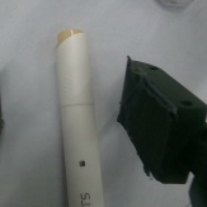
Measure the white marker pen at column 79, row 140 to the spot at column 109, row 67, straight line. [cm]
About 3.3 cm, straight-line.

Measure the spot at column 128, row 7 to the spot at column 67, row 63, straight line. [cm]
About 3.8 cm, straight-line.

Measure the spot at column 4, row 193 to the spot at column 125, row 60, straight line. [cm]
About 7.0 cm, straight-line.

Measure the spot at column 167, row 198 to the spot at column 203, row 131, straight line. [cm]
About 4.6 cm, straight-line.

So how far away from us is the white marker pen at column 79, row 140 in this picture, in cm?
I'd estimate 9.8 cm.

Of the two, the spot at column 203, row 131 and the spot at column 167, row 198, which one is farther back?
The farther one is the spot at column 167, row 198.

